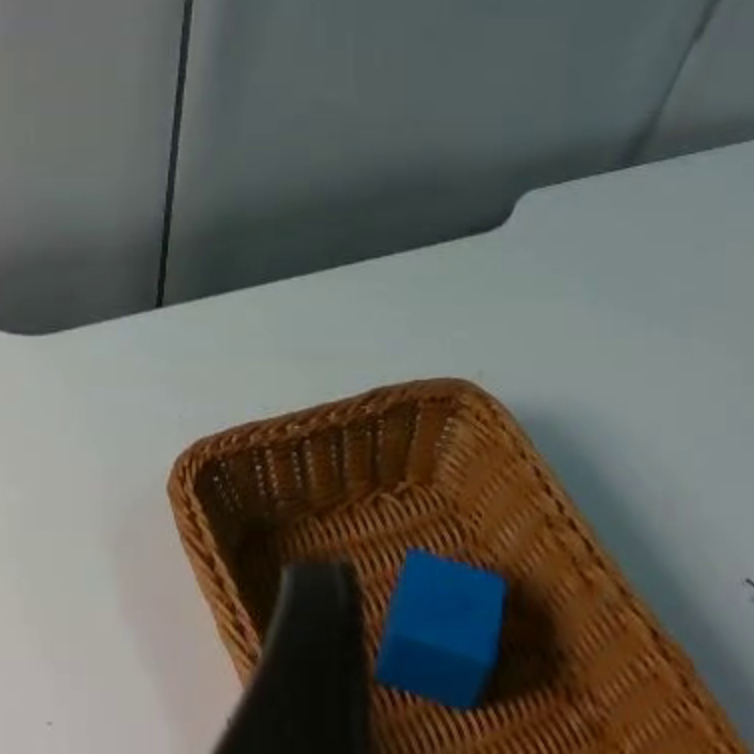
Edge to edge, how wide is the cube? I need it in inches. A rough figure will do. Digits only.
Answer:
2
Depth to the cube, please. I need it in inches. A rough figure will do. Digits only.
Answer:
23
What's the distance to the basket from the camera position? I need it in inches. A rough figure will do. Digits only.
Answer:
23
